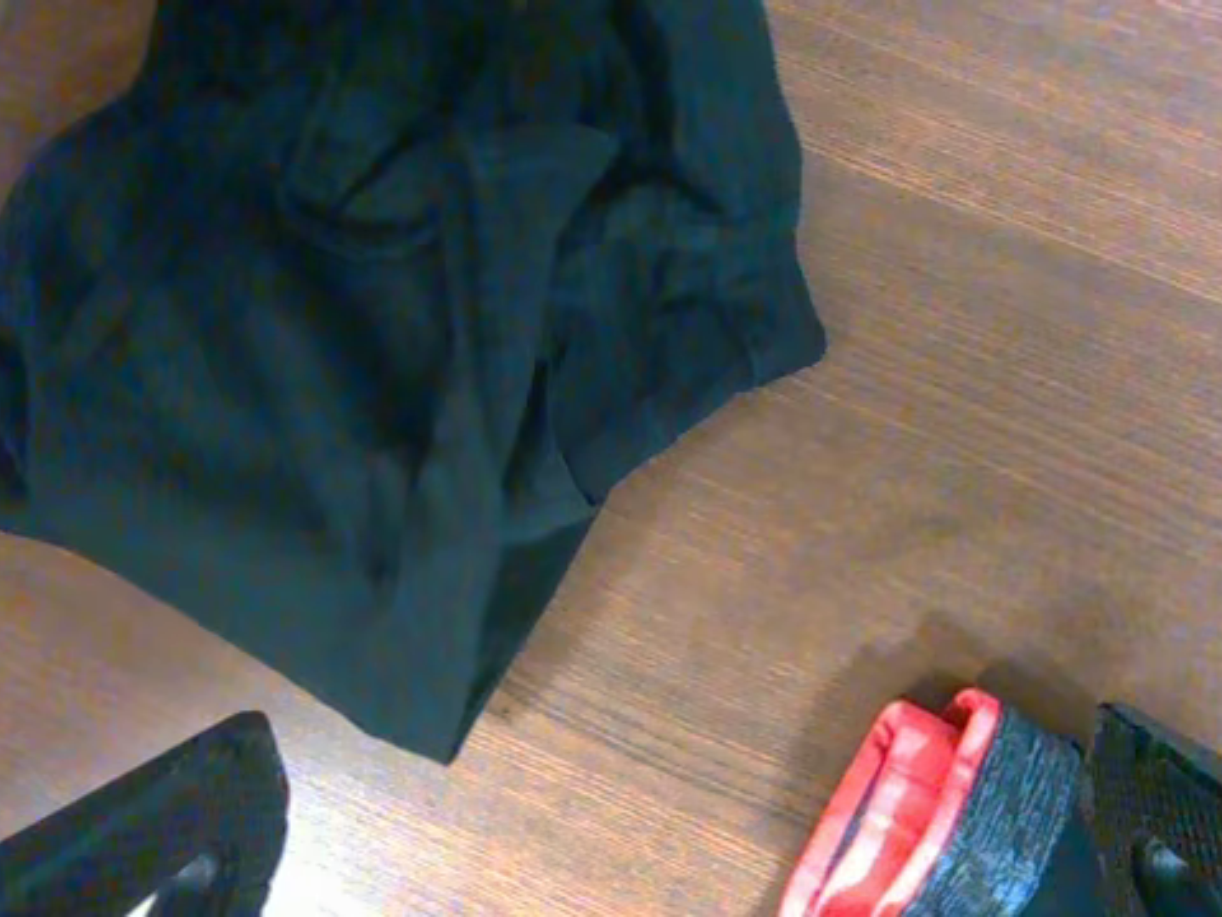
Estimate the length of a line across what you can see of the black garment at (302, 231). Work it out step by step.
True size: about 25.6 cm
Edge pixels: (86, 119), (685, 429)
Size in pixels = sqrt((685 - 86)^2 + (429 - 119)^2) = 674 px
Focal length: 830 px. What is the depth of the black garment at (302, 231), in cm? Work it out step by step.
Depth = focal length * true size / size in pixels = 830 * 25.6 / 674 = 31.5 cm
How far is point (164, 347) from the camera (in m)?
0.290
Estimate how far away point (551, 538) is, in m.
0.333
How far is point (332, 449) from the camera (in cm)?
28.2
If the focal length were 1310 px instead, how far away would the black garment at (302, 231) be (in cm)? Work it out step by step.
Depth = focal length * true size / size in pixels = 1310 * 25.6 / 674 = 49.8 cm
